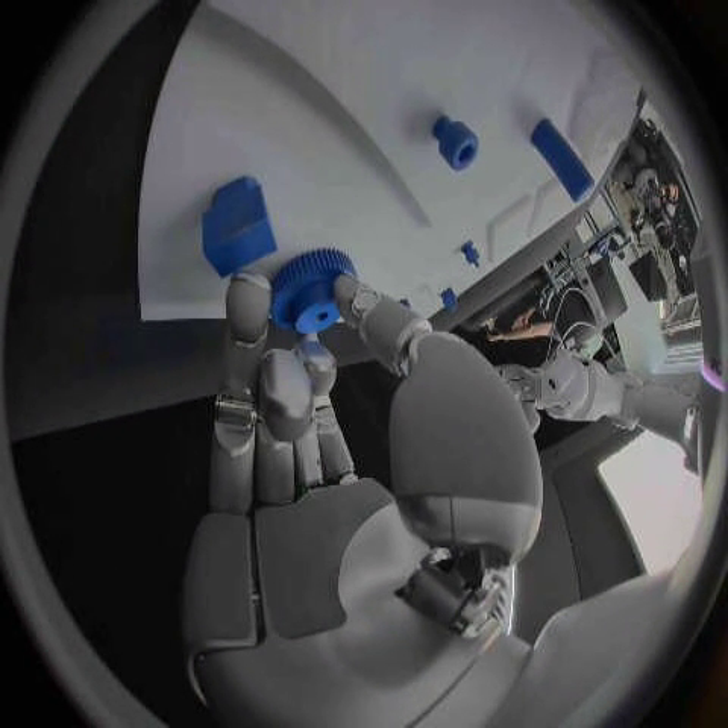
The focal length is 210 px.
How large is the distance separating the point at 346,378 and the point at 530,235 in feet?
2.436

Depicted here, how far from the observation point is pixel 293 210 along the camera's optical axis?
0.080 meters

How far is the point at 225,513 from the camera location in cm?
6.1

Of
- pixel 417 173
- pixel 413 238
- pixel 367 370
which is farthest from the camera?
pixel 367 370

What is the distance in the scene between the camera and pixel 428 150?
6.7 cm

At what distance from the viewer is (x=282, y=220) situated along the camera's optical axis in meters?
0.082

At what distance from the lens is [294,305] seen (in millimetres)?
121

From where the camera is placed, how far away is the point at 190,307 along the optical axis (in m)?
0.093

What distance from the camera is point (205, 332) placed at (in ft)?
0.393

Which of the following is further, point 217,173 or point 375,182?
point 375,182

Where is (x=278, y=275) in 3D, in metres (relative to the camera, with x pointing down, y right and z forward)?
(-0.041, -0.047, 0.110)

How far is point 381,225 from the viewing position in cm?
11.2

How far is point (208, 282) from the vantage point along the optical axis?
0.088 m

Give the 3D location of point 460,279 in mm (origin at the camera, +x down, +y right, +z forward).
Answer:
(-95, 145, 260)

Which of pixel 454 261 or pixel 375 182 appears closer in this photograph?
pixel 375 182

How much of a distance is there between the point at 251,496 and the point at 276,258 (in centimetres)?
9.5

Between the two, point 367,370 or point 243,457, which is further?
point 367,370

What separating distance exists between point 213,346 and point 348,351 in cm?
21.7

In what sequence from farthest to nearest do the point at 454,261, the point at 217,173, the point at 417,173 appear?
the point at 454,261 → the point at 417,173 → the point at 217,173

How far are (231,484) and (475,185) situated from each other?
0.180 meters

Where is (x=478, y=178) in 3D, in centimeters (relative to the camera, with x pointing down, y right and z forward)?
(-8.9, 7.2, 9.1)

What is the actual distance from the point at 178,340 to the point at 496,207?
0.260 meters
